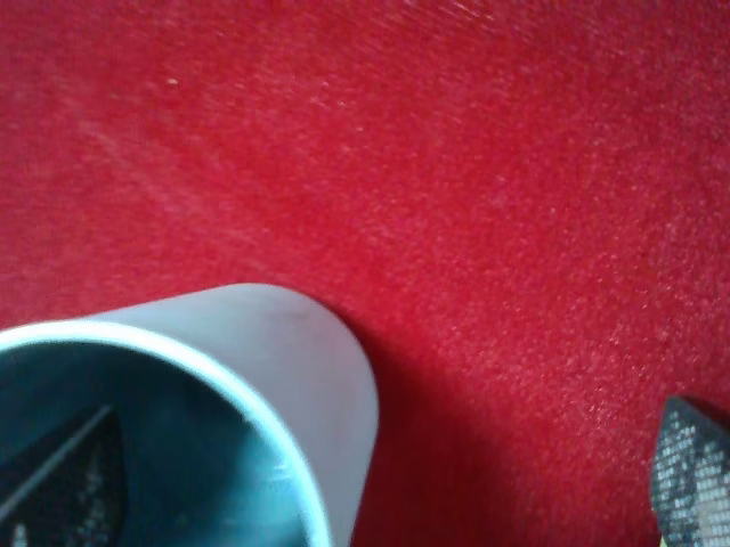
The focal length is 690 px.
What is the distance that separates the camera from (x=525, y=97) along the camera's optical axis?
191 mm

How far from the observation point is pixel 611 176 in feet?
0.624

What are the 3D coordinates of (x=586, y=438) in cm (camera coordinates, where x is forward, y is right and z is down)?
(19.4, 6.1, 4.6)

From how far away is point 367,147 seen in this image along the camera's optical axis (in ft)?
0.643

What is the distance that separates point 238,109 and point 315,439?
12.2cm

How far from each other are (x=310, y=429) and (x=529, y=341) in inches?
4.09

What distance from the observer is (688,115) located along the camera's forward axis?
0.615 ft

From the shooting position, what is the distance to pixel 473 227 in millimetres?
194

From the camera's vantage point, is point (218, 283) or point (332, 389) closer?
point (332, 389)

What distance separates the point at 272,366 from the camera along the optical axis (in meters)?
0.112

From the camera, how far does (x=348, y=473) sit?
120 mm

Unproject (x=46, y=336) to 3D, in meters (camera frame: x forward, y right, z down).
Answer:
(0.096, -0.044, 0.009)

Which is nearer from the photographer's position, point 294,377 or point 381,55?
point 294,377

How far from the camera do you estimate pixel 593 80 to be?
18.9 cm

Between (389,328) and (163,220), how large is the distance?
7.3cm

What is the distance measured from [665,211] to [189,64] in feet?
0.453

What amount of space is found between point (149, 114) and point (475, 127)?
0.093 metres

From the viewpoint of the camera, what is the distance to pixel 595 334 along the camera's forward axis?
0.193 metres

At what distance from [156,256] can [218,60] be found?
0.059 m

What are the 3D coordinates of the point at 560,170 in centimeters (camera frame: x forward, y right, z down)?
(19.1, 5.3, -2.8)

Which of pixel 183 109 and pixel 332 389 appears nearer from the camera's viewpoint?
pixel 332 389
